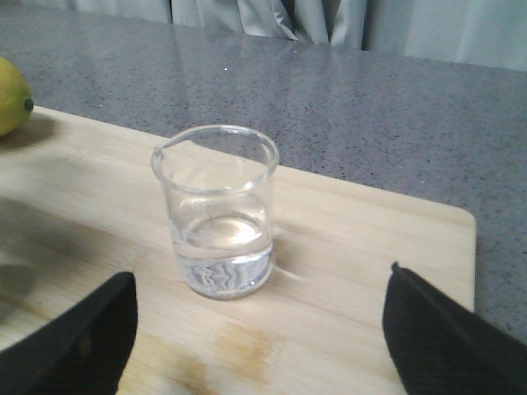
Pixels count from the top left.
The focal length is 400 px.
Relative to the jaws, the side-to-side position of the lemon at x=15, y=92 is 0.162 metres to the left.
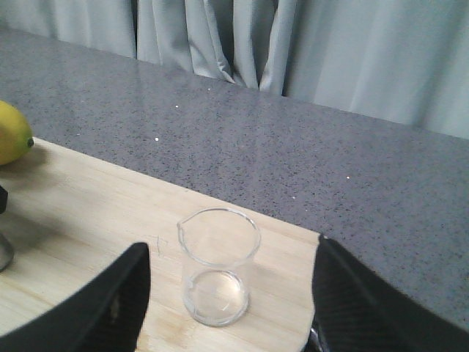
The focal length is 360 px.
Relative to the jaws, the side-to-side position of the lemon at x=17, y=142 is 0.196 metres to the left.
